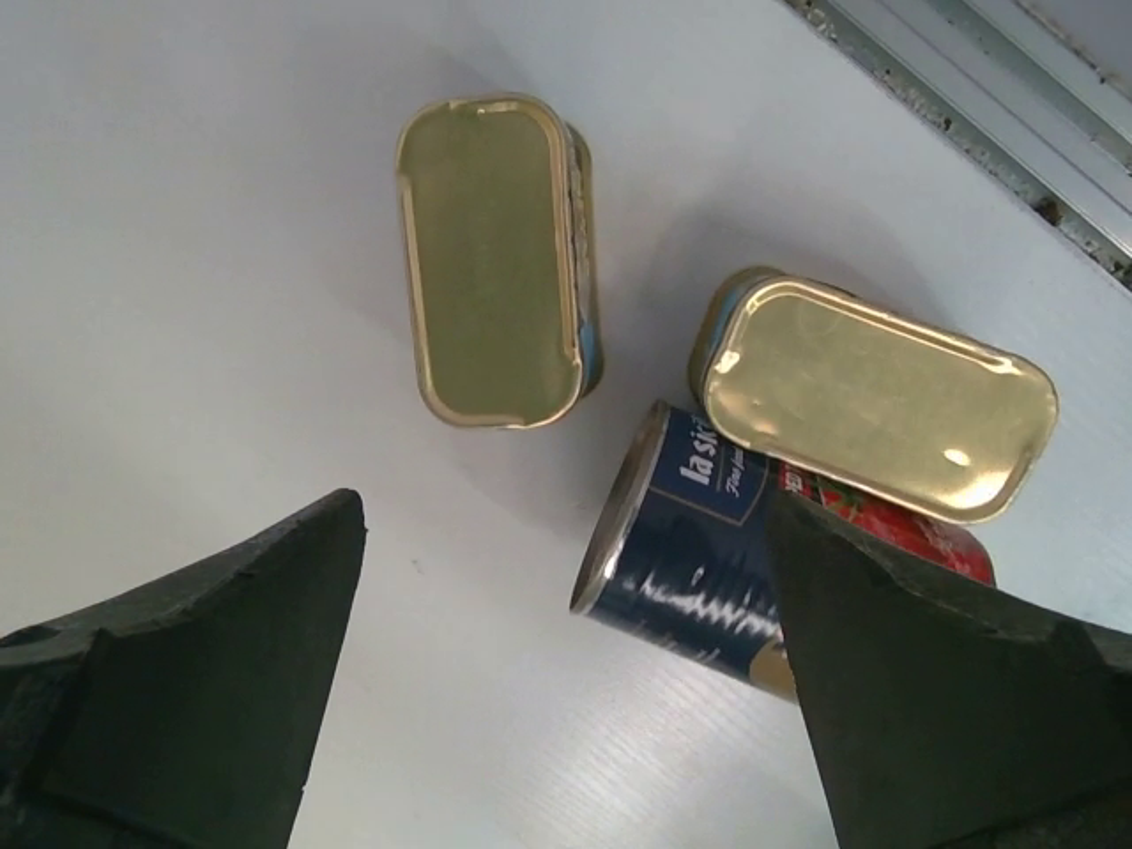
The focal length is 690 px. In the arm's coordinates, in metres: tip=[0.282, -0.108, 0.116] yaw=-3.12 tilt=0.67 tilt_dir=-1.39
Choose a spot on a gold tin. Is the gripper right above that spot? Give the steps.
Gold tin: pixel (492, 172)
Spot straight below the gripper: (602, 401)
Offset right in the image ≈ -0.027 m
Offset up in the image ≈ 0.075 m
Image right, in the arm's axes = (cos(yaw), sin(yaw)) = (cos(-3.12), sin(-3.12)) = (-1.000, -0.022)
Image up, in the arm's axes = (-sin(yaw), cos(yaw)) = (0.022, -1.000)
Move = offset right × image right + offset up × image up = -0.027 × (-1.000, -0.022) + 0.075 × (0.022, -1.000) = (0.029, -0.074) m
Goal = tip + move = (0.282, -0.108) + (0.029, -0.074) = (0.311, -0.182) m
Distance to move = √(0.029² + (-0.074)²) = 0.079 m
Lined up (within 0.02 m)? 0.079 ≥ 0.02, so no
